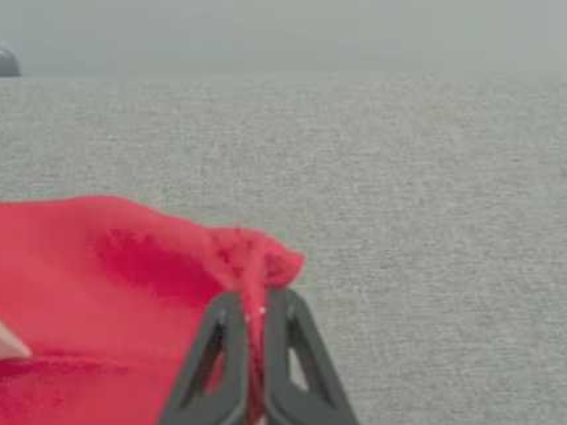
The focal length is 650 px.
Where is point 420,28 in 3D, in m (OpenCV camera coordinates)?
(0.137, -0.184, 0.681)

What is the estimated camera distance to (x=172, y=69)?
2.195 ft

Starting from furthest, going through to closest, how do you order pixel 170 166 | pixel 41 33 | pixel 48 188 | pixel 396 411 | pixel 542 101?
pixel 41 33, pixel 542 101, pixel 170 166, pixel 48 188, pixel 396 411

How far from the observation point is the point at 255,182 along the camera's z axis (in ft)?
0.943

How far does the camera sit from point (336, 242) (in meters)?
0.262

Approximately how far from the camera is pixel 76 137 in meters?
0.304

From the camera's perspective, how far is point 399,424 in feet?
0.664

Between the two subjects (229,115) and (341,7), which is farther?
(341,7)

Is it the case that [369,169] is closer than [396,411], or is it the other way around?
[396,411]

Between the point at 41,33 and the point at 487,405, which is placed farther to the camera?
the point at 41,33

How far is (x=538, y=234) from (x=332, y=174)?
9.1cm

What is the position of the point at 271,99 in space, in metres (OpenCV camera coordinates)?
(-0.007, -0.059, 0.349)

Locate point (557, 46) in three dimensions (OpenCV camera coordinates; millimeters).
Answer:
(286, -173, 717)

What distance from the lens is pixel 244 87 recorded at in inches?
14.04

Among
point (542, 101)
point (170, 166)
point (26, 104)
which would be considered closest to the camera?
point (170, 166)

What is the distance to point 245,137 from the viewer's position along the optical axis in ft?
1.036

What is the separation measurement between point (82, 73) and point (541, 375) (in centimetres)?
55.9

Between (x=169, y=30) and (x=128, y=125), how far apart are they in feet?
1.166

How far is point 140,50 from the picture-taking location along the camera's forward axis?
651 mm

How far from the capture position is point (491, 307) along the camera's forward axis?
246 mm

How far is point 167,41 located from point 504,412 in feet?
1.742

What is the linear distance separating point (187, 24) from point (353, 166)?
394 millimetres

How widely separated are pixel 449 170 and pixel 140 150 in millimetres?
143
